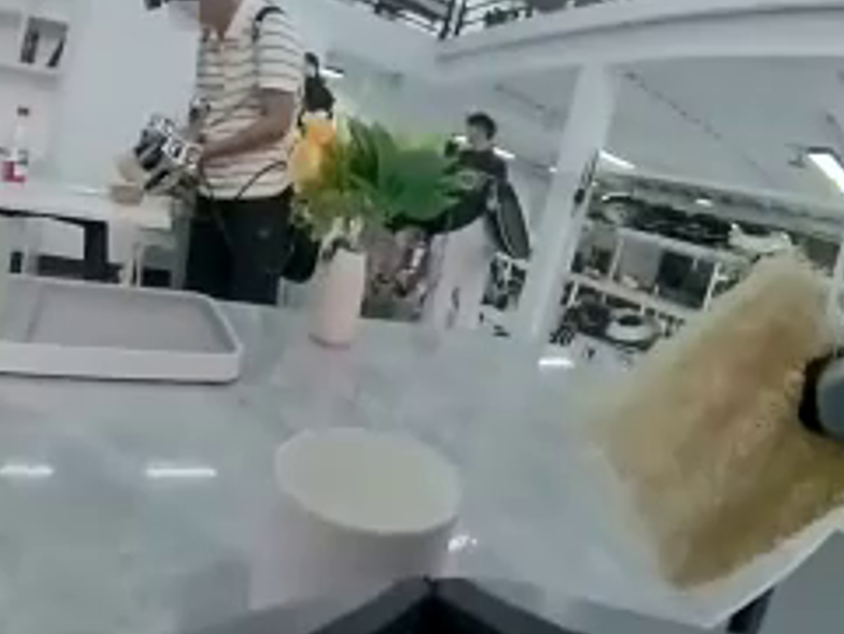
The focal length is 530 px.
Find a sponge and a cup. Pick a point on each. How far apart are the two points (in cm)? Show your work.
Sponge: at (705, 439), depth ≈ 14.6 cm
Cup: at (337, 537), depth ≈ 18.7 cm
Difference across the image ≈ 12.5 cm
Depth difference = 18.7 - 14.6 = 4.1 cm
Total distance = √(difference across the image² + depth difference²) = √(12.5² + 4.1²) = 13.2 cm
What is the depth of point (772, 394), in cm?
13.9
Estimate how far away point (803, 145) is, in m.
3.770
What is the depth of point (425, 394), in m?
0.602
